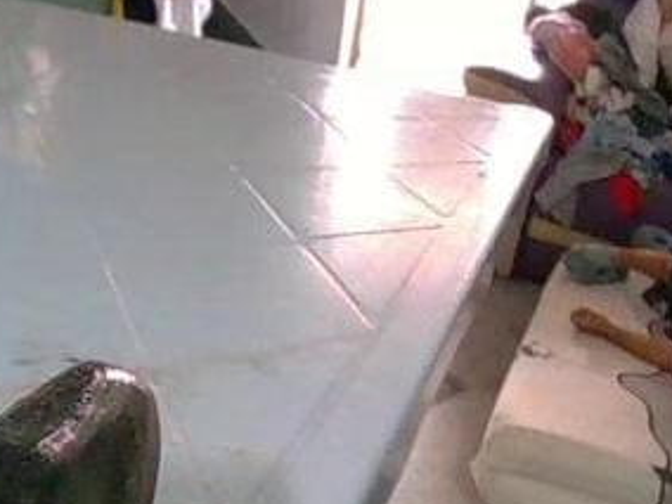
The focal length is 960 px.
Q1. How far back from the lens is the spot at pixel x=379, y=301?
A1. 0.48 m

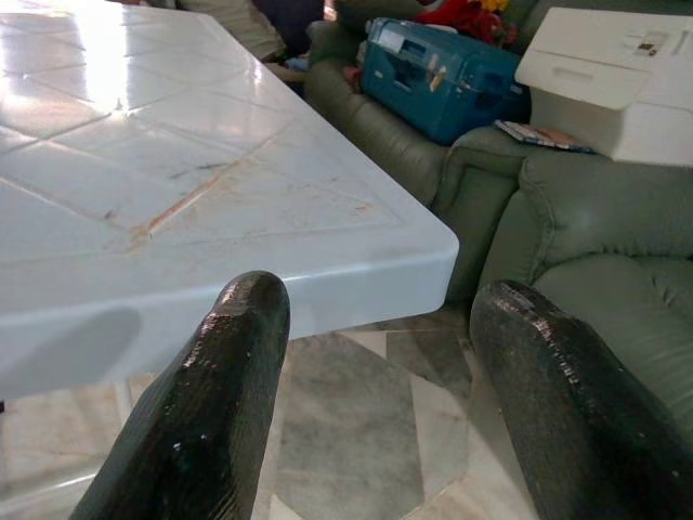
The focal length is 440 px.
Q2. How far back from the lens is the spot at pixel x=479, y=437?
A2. 1.03 m

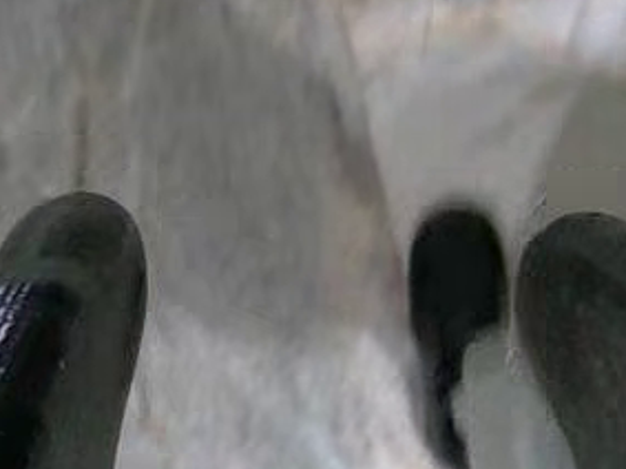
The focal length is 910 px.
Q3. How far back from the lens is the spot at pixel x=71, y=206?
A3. 0.10 m

